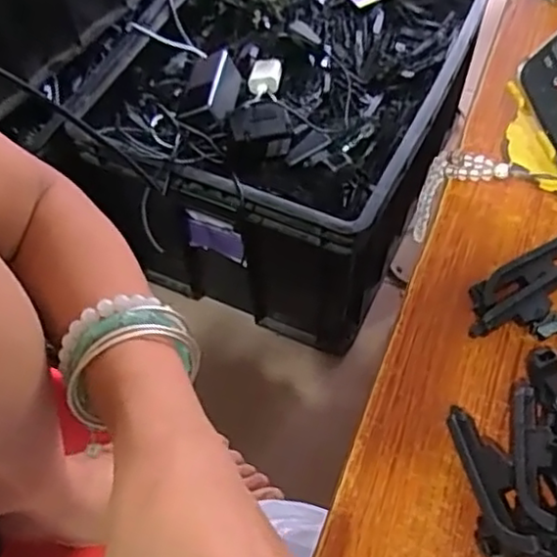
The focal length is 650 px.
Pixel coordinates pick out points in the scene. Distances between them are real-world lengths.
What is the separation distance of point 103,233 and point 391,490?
0.19 meters

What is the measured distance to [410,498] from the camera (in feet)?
0.94

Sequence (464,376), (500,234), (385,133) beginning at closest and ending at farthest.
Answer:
(464,376) → (500,234) → (385,133)

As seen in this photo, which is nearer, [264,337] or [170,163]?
[170,163]

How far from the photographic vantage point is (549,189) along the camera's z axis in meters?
0.39

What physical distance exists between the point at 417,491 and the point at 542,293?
0.12 m

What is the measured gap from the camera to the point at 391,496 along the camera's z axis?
0.29 meters

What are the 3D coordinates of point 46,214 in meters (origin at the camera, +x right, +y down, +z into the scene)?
(-0.113, -0.031, 0.325)

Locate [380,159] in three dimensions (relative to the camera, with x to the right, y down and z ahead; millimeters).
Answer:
(135, -156, 863)

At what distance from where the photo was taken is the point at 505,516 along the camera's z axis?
0.26 metres

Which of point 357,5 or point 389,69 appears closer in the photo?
point 389,69

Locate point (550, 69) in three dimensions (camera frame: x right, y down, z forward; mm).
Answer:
(154, -117, 371)

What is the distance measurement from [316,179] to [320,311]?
23.7cm

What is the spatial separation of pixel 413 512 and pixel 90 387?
15.2 centimetres

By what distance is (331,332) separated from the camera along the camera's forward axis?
3.213 ft

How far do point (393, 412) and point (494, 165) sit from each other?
165 millimetres

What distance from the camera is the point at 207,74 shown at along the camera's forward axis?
0.94 metres

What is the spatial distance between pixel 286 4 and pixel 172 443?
931 millimetres

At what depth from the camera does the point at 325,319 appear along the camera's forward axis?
38.63 inches

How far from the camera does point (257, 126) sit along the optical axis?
2.653ft

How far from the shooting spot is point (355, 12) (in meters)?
1.04

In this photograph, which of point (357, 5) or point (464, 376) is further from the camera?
point (357, 5)

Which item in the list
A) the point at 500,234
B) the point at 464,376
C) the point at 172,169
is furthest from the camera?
the point at 172,169
